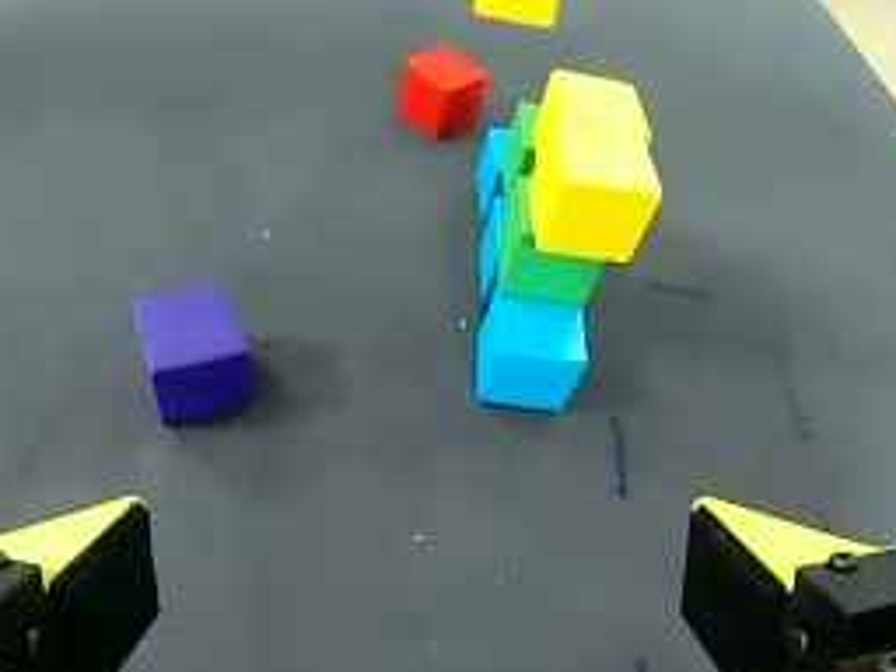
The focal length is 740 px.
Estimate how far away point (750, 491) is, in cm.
24.1
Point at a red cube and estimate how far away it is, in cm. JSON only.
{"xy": [442, 85], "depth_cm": 34.1}
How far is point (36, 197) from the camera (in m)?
0.279
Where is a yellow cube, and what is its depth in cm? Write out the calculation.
Pixel: (600, 190)
Endpoints: (585, 255), (604, 127)
Size in pixels = sqrt((604 - 585)^2 + (255 - 127)^2) = 129 px
Physical size: about 3.9 cm
Distance from the camera = focal length * physical size / size in pixels = 740 * 3.9 / 129 = 22.4 cm
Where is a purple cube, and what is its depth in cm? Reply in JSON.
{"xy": [194, 337], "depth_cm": 21.1}
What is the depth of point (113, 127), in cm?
31.9
